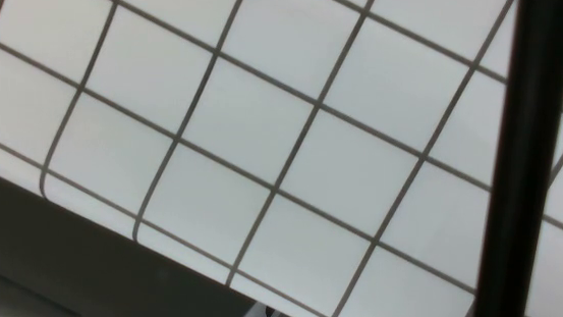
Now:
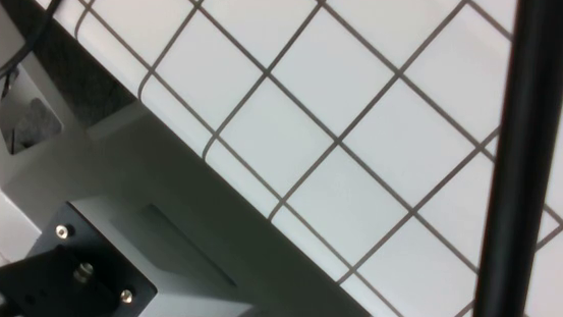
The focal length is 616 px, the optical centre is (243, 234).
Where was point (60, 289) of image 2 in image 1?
out of view
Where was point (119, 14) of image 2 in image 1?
out of view
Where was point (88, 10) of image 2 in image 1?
out of view
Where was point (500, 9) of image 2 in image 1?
out of view
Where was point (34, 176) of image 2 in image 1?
out of view
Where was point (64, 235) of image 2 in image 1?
out of view
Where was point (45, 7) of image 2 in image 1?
out of view
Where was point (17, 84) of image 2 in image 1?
out of view
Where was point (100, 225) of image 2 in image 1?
out of view
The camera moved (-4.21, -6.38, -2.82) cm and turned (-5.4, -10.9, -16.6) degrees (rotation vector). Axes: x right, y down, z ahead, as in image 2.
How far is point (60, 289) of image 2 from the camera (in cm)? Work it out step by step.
Same point in image 1: out of view, so can't triangulate
Estimated depth: about 36.4 cm
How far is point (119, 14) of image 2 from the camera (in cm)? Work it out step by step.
Same point in image 1: out of view, so can't triangulate
Estimated depth: about 36.6 cm
